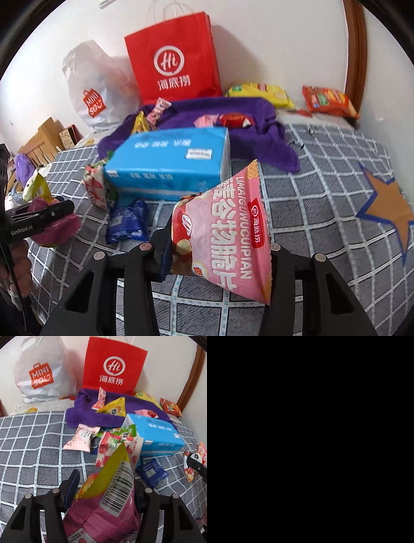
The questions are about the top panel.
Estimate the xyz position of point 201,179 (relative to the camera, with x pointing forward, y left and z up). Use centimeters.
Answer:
(15.1, 0.8, -0.3)

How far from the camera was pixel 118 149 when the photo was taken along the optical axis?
197mm

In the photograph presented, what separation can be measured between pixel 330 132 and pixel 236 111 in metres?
0.22

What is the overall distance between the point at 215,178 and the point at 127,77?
18.93 inches

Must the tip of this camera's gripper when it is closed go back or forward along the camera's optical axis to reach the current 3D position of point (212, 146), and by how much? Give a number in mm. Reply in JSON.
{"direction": "forward", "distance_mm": 39}

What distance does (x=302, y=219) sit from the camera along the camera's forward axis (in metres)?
0.15

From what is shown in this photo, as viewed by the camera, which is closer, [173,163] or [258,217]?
[258,217]

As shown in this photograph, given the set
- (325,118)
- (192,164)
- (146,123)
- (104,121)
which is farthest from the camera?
(104,121)

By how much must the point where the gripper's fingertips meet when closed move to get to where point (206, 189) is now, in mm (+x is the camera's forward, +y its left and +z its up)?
(33, 4, 23)

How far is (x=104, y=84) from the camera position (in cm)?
32.6

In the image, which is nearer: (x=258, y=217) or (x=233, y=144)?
(x=258, y=217)

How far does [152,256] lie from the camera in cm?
7.2

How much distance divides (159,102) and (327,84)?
0.55 meters

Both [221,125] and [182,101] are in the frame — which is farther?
[182,101]

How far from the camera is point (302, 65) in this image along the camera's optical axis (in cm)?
34.6

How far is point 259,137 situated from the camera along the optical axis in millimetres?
209

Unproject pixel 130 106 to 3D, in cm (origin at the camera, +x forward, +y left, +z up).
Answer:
(41.6, 24.5, 21.7)

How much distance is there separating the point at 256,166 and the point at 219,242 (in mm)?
51

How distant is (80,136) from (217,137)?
0.90 meters

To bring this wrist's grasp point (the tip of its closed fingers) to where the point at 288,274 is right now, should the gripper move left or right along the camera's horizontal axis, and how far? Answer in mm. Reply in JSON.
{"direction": "right", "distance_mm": 34}

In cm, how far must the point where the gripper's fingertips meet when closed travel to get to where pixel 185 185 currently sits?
5.1

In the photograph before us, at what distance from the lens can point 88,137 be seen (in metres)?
0.43

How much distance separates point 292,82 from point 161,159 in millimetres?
485

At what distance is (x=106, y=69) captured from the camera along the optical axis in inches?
12.37

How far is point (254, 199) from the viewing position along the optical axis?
3.16 inches

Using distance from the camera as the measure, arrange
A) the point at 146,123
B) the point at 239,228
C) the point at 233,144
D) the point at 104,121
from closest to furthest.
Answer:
the point at 239,228 → the point at 233,144 → the point at 146,123 → the point at 104,121

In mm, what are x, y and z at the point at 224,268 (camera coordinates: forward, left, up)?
(65, -7, -43)
